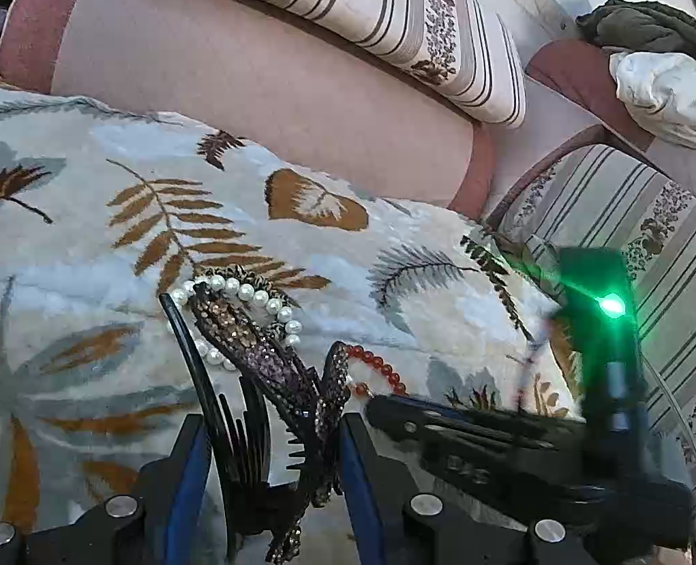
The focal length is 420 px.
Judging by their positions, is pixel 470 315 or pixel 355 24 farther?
pixel 355 24

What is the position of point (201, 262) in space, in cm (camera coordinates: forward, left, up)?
(25.4, 9.2, 1.4)

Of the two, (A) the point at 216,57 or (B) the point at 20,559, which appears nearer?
(B) the point at 20,559

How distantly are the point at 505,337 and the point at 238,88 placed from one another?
0.421m

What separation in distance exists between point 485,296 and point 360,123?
285 millimetres

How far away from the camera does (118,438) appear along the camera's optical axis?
13.8 centimetres

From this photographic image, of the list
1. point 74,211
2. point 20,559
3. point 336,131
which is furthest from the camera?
point 336,131

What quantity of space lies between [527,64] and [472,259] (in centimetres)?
66.1

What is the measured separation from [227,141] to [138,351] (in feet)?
1.120

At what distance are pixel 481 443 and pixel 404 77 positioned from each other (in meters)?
0.544

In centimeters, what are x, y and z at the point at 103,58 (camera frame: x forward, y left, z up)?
(37.8, 26.9, 27.3)

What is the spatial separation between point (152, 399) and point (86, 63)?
0.432 meters

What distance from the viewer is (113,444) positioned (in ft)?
0.444

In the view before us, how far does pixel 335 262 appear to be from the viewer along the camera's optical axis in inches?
13.67

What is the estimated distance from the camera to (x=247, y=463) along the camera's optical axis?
0.400 ft

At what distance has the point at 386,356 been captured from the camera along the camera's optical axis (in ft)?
0.939

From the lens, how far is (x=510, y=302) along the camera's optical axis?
0.520 meters

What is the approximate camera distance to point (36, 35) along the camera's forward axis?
328 mm

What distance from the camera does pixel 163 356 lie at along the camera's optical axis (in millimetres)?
182

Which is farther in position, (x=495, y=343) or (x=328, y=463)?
(x=495, y=343)

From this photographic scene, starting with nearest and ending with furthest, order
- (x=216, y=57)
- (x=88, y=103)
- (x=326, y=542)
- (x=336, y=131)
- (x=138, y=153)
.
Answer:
(x=326, y=542)
(x=138, y=153)
(x=88, y=103)
(x=216, y=57)
(x=336, y=131)

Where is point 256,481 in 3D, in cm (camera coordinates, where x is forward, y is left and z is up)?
(12.1, 2.8, -6.4)

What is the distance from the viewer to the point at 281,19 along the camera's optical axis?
0.451m
